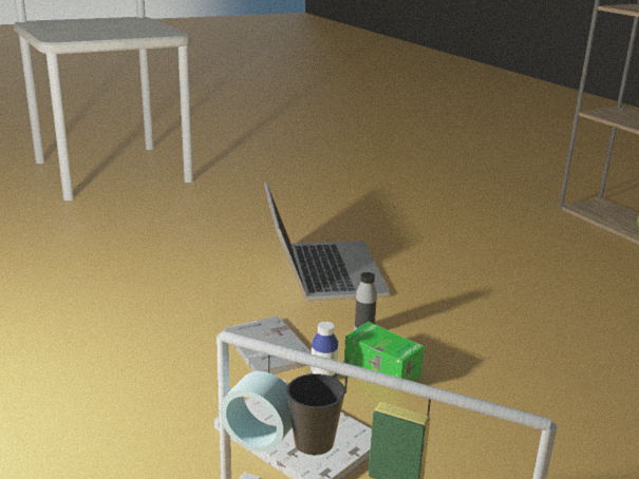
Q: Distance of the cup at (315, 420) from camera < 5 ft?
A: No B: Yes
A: B
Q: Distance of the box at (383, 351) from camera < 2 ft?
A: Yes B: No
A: B
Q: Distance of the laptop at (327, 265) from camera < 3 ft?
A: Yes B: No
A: B
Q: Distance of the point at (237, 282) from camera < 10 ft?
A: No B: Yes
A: B
